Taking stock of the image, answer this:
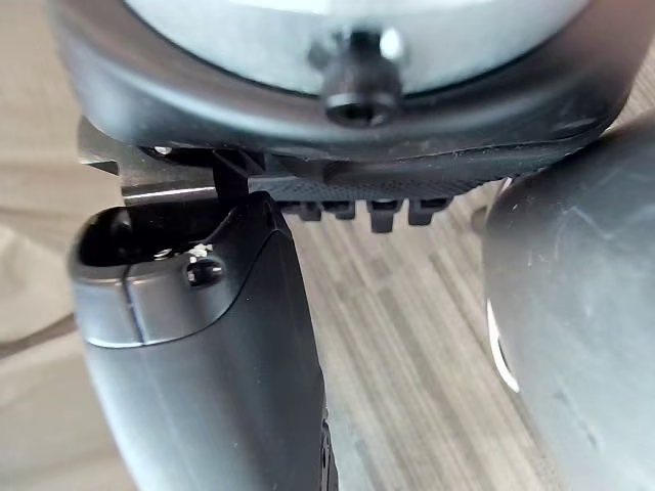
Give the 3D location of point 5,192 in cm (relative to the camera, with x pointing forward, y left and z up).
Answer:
(35.2, 38.1, 6.7)

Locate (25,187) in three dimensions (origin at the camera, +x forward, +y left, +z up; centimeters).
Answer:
(37.2, 37.6, 7.6)

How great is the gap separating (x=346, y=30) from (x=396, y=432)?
813mm

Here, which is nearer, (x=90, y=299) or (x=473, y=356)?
(x=90, y=299)

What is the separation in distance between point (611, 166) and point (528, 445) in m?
0.746

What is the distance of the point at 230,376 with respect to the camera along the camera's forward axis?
55 millimetres

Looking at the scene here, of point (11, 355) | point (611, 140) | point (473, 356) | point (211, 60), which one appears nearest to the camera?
point (211, 60)

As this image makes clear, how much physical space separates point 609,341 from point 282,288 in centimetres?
7.1

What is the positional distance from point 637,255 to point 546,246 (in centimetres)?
1.9

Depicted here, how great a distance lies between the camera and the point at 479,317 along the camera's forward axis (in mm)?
618

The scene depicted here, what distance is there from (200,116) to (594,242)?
84 millimetres

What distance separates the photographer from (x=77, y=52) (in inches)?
1.73

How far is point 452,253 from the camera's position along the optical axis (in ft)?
2.041

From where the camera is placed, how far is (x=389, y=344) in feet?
2.276

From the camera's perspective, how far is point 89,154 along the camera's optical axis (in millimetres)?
61

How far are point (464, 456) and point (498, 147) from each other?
2.584 feet

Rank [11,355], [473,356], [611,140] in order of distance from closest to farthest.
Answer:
[611,140] → [11,355] → [473,356]

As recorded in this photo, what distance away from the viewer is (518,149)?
63 millimetres

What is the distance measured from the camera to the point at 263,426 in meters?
0.062

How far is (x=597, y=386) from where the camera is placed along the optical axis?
0.071m

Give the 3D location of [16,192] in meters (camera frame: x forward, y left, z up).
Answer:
(0.362, 0.377, 0.068)

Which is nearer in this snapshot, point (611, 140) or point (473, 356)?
point (611, 140)

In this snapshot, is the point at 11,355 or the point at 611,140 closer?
the point at 611,140
